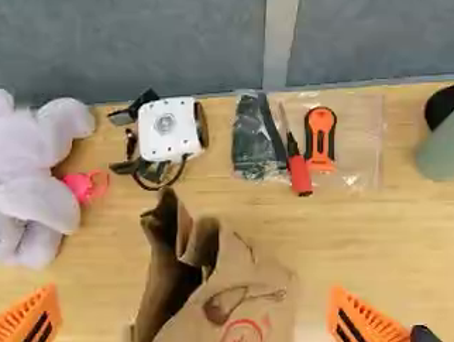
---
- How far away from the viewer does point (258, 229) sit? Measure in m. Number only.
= 0.540
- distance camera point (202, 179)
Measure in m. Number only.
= 0.577
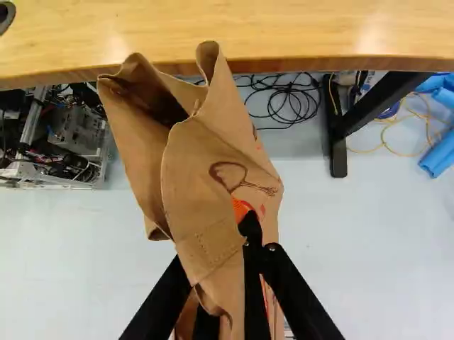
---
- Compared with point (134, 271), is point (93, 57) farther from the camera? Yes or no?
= No
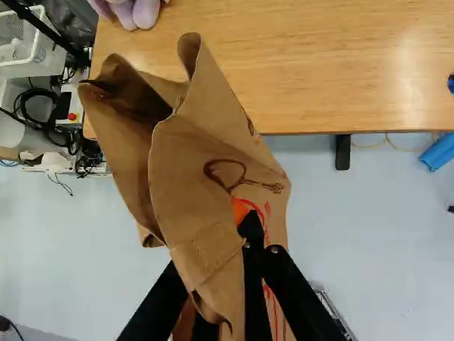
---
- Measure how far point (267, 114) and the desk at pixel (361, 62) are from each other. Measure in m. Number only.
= 0.249
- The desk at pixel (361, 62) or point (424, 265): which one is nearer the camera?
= desk at pixel (361, 62)
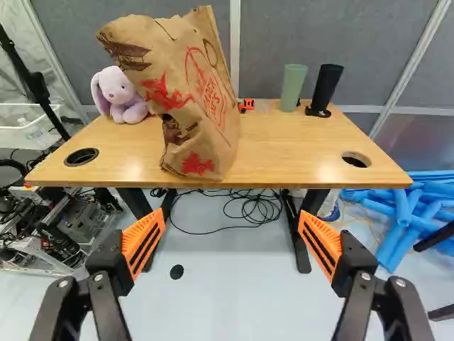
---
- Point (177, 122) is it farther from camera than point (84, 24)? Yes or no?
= No
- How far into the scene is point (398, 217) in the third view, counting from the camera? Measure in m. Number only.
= 0.958
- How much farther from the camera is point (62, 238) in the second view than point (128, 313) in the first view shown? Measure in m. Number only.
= 0.351
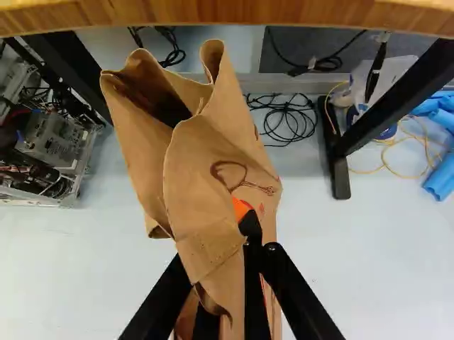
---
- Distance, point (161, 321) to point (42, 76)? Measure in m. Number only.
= 0.895
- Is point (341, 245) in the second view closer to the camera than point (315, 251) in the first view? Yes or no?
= No
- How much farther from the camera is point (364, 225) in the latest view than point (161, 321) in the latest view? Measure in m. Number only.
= 0.665
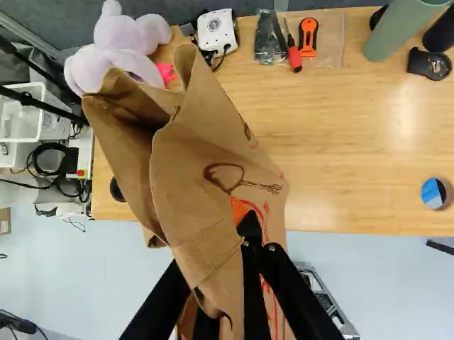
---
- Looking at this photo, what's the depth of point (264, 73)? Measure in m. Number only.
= 0.471
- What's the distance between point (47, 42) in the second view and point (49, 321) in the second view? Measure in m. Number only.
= 1.252
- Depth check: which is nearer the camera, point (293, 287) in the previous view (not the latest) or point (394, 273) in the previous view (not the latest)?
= point (293, 287) in the previous view (not the latest)
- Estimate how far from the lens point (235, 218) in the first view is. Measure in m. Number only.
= 0.549
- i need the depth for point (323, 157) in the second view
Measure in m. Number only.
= 0.888
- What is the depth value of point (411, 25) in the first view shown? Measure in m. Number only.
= 0.542
